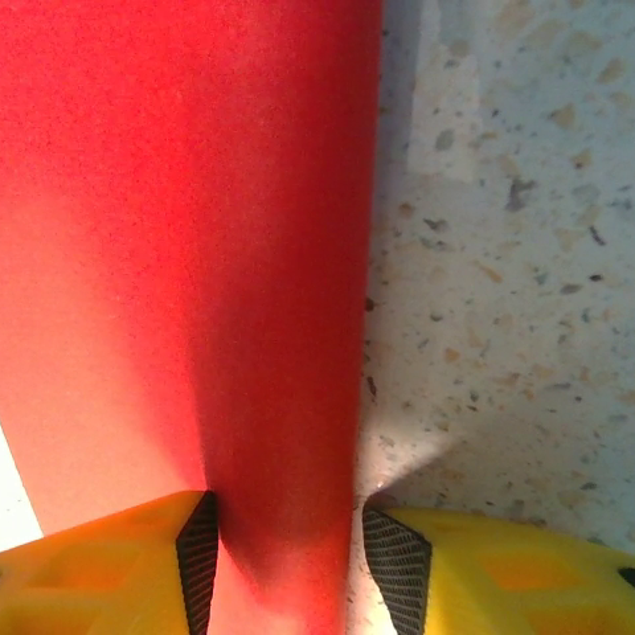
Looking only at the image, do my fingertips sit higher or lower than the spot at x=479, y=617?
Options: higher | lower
higher
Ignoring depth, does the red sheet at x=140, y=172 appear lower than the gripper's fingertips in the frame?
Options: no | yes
no
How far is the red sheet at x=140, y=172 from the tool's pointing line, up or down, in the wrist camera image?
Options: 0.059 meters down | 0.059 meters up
0.059 meters up
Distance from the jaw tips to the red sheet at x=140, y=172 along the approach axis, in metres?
0.006 meters
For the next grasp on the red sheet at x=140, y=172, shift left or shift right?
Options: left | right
left
